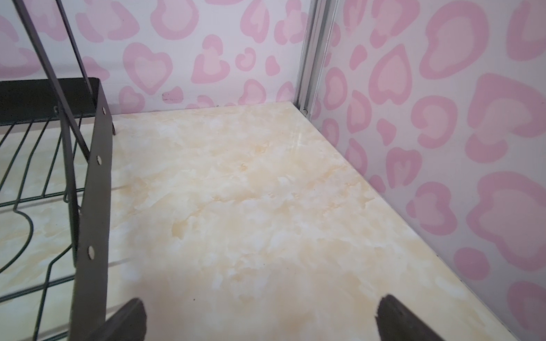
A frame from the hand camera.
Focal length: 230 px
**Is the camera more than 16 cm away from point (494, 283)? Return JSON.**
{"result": true}

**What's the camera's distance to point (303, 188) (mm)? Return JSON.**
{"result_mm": 291}

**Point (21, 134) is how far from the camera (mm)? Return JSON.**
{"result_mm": 281}

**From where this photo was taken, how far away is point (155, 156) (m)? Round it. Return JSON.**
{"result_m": 0.30}

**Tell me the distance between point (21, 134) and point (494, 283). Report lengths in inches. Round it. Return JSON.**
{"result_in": 23}

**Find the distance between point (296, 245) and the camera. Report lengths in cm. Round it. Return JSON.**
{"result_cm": 23}

